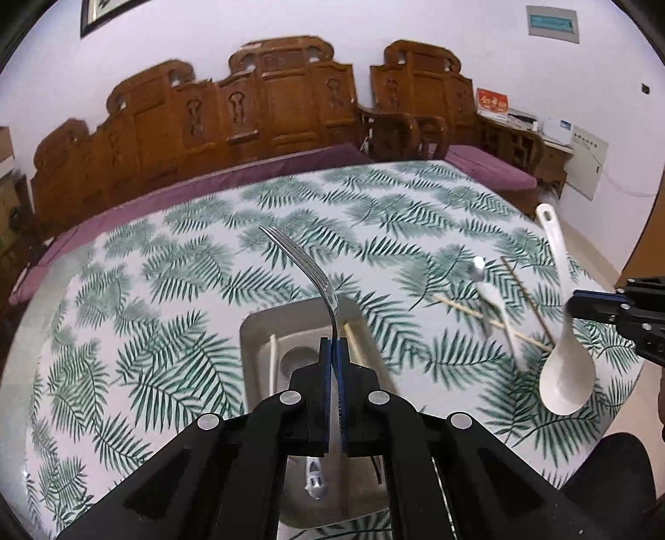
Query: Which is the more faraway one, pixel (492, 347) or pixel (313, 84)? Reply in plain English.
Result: Pixel (313, 84) is the more distant one.
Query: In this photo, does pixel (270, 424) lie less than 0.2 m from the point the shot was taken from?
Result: Yes
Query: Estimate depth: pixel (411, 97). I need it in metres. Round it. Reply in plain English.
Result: Roughly 1.20 m from the viewpoint.
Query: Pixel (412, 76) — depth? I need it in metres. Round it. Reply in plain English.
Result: Approximately 1.13 m.
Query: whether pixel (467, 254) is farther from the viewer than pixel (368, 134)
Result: No
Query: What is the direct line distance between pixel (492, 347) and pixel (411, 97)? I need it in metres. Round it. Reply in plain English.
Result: Roughly 1.43 m in a straight line.
